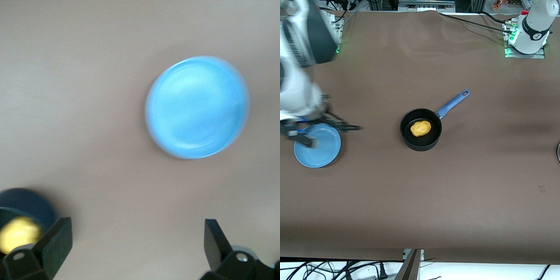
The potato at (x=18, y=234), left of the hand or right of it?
Left.
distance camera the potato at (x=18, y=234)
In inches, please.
16.7 inches.
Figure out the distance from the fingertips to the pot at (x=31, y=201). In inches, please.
14.5 inches.
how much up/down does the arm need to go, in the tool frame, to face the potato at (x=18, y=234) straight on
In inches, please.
5.8 inches down.
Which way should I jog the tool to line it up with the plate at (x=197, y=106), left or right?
Right.
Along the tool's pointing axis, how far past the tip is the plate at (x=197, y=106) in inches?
12.2 inches.
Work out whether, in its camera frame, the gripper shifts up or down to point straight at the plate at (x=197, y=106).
Up.
